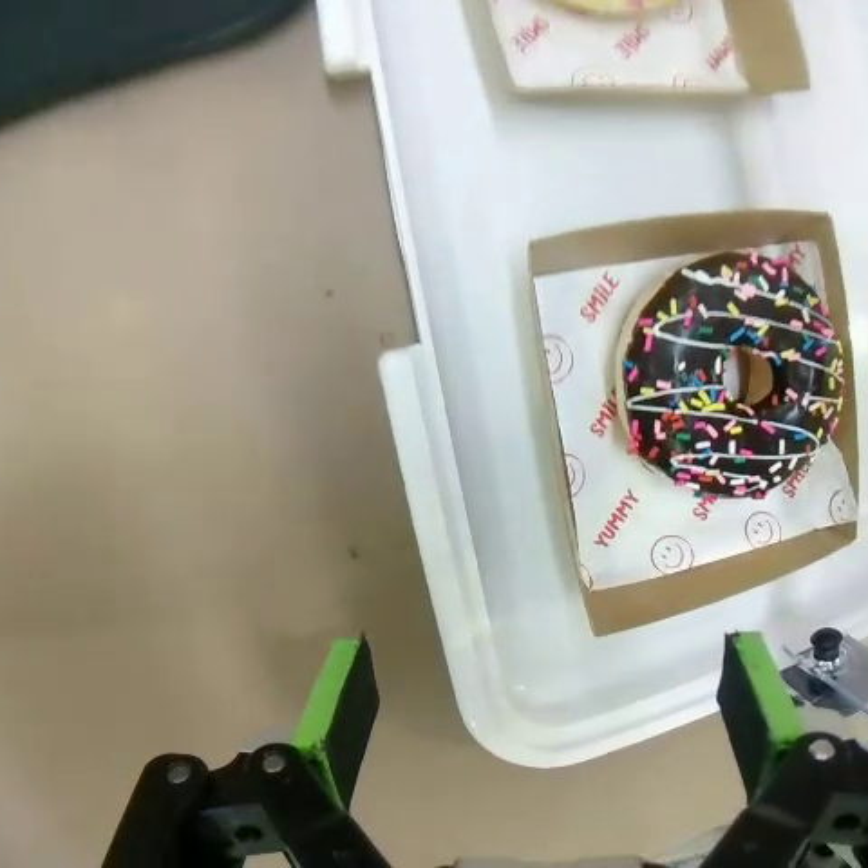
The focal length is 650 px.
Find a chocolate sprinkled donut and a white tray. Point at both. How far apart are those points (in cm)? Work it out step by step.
Chocolate sprinkled donut: at (724, 447), depth ≈ 22.2 cm
White tray: at (494, 170), depth ≈ 22.1 cm
Difference across the image ≈ 12.9 cm
Depth difference = 22.2 - 22.1 = 0.1 cm
Distance = √(difference across the image² + depth difference²) = √(12.9² + 0.1²) = 12.9 cm
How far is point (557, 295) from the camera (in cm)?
22.6
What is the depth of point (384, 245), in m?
0.223
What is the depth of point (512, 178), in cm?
22.4
